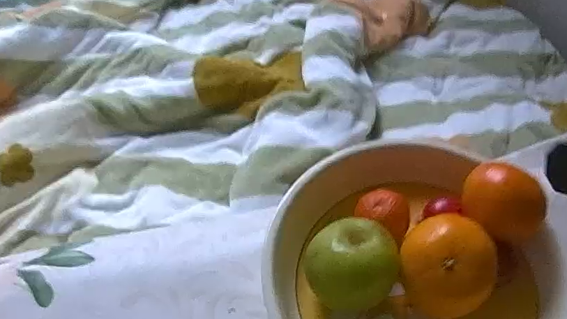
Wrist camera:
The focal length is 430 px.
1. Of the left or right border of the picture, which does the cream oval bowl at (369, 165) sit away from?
left
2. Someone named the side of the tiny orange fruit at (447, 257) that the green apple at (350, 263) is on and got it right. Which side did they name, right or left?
left
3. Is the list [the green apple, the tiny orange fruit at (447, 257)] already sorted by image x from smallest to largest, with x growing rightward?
yes
